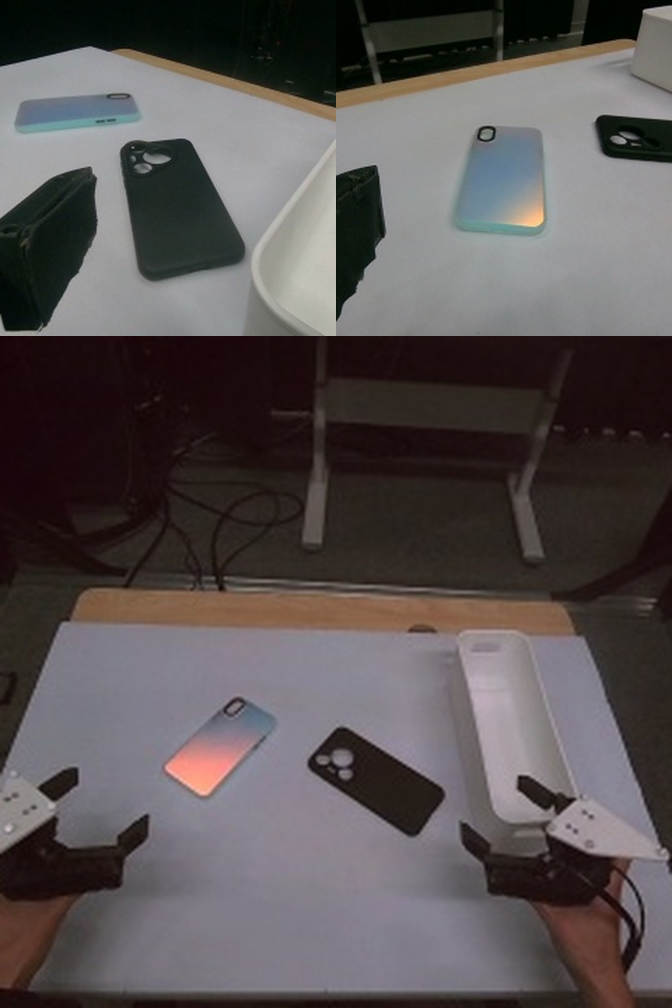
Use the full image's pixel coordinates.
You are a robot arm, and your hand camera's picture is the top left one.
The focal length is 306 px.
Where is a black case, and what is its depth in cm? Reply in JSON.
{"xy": [177, 203], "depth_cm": 25.0}
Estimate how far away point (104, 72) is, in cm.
53.3
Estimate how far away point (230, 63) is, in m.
1.58
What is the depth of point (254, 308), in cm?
10.3
